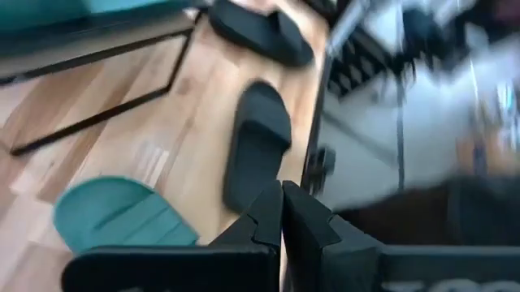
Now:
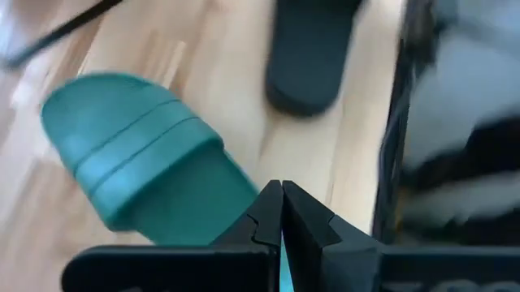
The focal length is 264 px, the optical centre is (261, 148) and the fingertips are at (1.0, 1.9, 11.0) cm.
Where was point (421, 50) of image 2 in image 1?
[317, 176]
